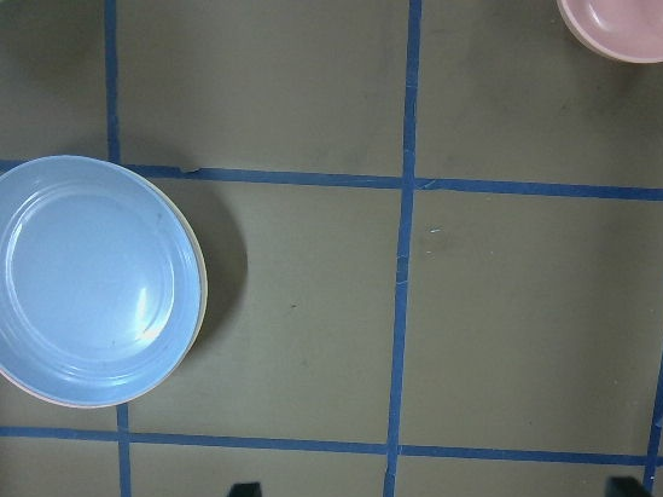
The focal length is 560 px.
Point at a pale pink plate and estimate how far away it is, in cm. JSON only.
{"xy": [634, 30], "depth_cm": 43.7}
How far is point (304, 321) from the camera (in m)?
0.494
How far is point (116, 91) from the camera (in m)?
0.459
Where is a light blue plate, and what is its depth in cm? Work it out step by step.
Position in the image: (103, 290)
Opposite edges: (103, 162), (103, 405)
Span in the image = 405 - 162 = 243 px
True span ≈ 19.7 cm
Depth = focal length × true span / span in the image = 560 × 19.7 / 243 = 45.4 cm
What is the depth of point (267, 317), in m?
0.493
